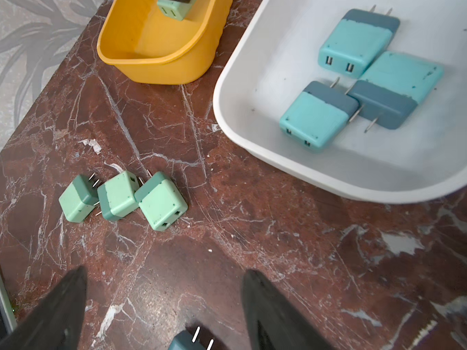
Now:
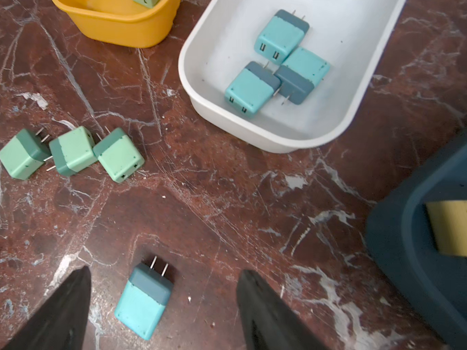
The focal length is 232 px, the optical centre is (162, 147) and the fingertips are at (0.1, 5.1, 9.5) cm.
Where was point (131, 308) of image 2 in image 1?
out of view
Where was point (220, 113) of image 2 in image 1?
[261, 153]
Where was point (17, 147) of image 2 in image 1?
[72, 192]
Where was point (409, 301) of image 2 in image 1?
out of view
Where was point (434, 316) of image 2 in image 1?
out of view
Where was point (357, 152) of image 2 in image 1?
out of view
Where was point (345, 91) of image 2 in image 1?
out of view
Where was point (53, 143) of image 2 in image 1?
[100, 189]
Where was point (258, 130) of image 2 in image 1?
[316, 175]
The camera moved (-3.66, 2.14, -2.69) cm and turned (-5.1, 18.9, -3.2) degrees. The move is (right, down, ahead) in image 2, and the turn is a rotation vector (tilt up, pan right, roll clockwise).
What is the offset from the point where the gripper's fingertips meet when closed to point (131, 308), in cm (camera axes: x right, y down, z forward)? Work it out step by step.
Same point in image 1: out of view, so can't triangulate
Depth by eye ~ 21.5 cm
Right of the camera ~ -2.9 cm
Down from the camera ~ 14.0 cm
From the fingertips = (right, down, depth) - fingertips = (-2.9, 14.0, 21.5) - (0.1, 5.1, 9.5) = (-3.0, 8.9, 12.0) cm
Would the fingertips close on that exact spot? no
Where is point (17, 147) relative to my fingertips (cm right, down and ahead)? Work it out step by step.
Same point in image 1: (72, 192)
Lens distortion: small
With the camera's turn undone = (72, 192) rotated by (5.1, -18.9, 3.2) degrees = (-34, 170)
Shift in x = -34 - 17 = -51 px
Pixels from centre = -34 - 162 = -196 px
Depth = (focal length * move right - pixels from centre * move ahead) / shift = (232 * (-3.66) - (-196) * (-2.69)) / (-51) = (-849.12 - 527.24) / (-51) = -1376.36 / (-51) = 27.0 cm
Right of the camera = (x - centre x) * depth / focal length = (17 - 162) * 27.0 / 232 = -16.9 cm
Down from the camera = (y - centre y) * depth / focal length = (147 - 147) * 27.0 / 232 = 0.0 cm
From the fingertips = (right, down, depth) - fingertips = (-16.9, 0.0, 27.0) - (0.1, 5.1, 9.5) = (-17.0, -5.1, 17.5) cm
Would the fingertips close on that exact spot? no
